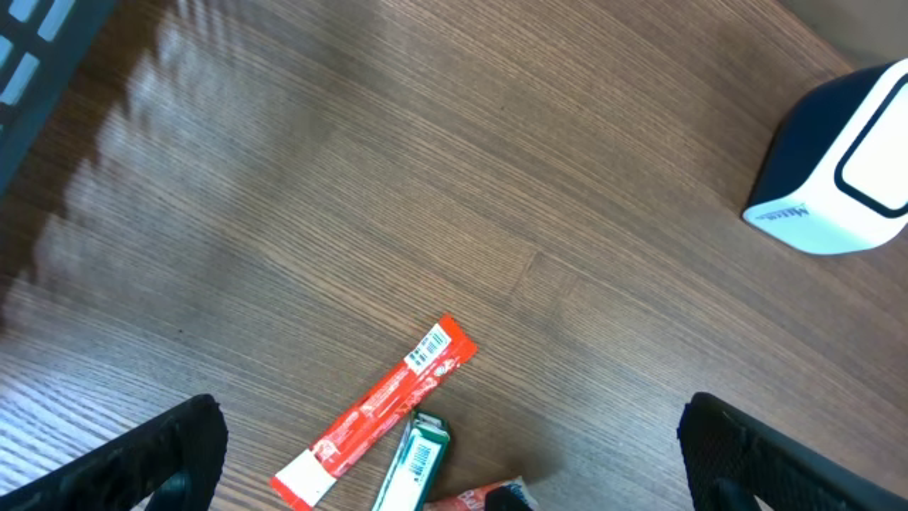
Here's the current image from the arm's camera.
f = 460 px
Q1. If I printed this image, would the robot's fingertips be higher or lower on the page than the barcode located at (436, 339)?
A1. lower

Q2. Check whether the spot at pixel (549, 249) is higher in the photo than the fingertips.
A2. yes

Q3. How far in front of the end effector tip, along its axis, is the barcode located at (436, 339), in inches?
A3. 7.2

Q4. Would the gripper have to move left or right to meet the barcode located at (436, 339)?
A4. left

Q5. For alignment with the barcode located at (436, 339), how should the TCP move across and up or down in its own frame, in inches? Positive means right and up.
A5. -0.5, -4.5

